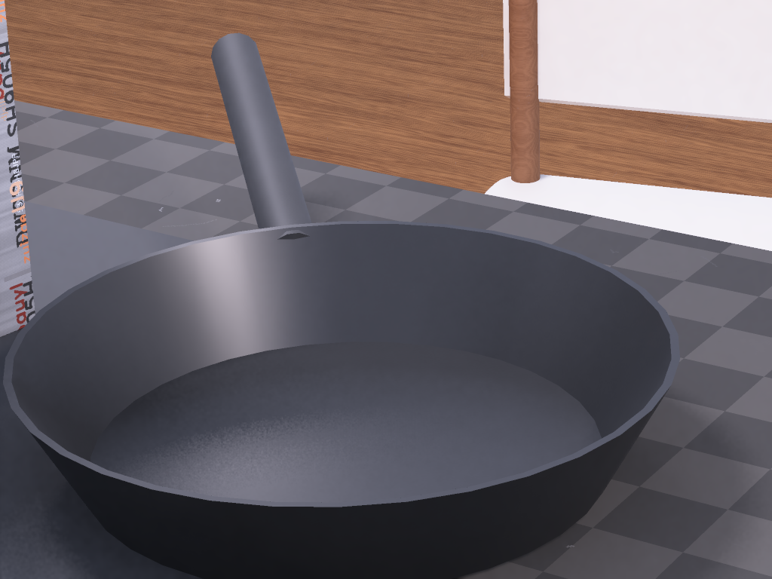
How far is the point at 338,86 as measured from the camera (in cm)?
409.1

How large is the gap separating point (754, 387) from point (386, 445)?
0.489ft

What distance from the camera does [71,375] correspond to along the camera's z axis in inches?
35.85

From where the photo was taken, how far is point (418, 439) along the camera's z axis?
0.898 meters

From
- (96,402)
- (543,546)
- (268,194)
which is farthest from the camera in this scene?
(268,194)

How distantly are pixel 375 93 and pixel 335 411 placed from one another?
124.13 inches

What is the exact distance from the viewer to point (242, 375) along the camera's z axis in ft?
3.126

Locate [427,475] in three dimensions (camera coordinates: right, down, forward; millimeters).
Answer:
(15, 66, 872)

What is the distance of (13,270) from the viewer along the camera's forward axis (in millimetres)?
998

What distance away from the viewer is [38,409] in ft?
2.852

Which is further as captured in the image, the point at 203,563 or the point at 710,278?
the point at 710,278

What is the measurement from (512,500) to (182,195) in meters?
0.399

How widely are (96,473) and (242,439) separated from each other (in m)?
0.115

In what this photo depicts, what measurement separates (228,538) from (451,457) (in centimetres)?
12.1

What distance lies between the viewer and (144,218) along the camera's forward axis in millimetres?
1123

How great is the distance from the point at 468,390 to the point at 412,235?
7.9 centimetres

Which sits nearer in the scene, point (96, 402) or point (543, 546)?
point (543, 546)

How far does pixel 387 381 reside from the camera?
3.096 feet

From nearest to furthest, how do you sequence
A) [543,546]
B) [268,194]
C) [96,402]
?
[543,546] < [96,402] < [268,194]

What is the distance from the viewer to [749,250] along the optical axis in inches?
41.89

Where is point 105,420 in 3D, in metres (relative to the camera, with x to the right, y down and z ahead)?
(-0.105, 0.049, 0.917)

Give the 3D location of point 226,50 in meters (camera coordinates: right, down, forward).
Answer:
(-0.072, -0.108, 1.110)

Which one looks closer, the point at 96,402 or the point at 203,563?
the point at 203,563
